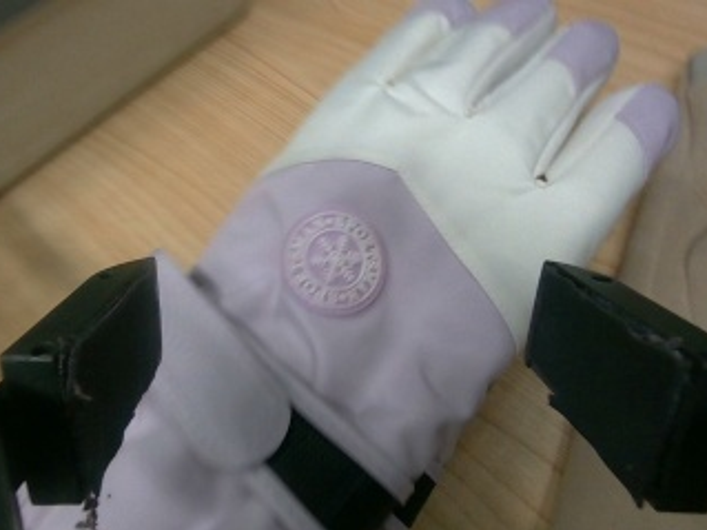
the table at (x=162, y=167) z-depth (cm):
26.4
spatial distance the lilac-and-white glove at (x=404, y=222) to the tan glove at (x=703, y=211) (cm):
13.4
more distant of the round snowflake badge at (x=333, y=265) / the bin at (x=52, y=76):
bin
